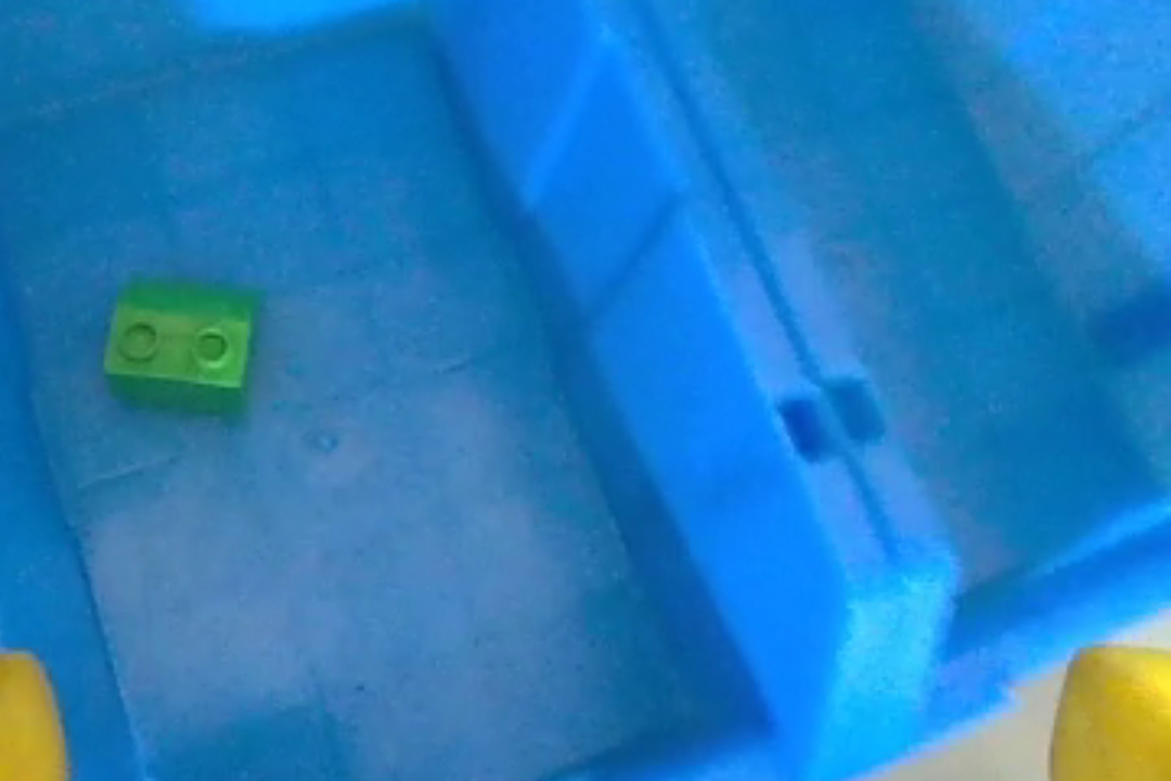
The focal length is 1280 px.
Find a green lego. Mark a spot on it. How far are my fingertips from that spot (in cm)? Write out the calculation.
Where the fingertips would meet: pixel (556, 718), depth: about 9.4 cm
Green lego: pixel (183, 333), depth: about 29.7 cm
Ahead = object depth - fingertip depth = 29.7 - 9.4 = 20.3 cm
Right of the fingertips: about -8.3 cm
Down from the fingertips: about -1.4 cm
Distance = sqrt(ahead^2 + right^2 + down^2) = sqrt(20.3^2 + (-8.3)^2 + (-1.4)^2) = 22.0 cm
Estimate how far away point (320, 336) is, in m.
0.33
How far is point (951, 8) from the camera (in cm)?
38.8
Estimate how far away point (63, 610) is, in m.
0.26
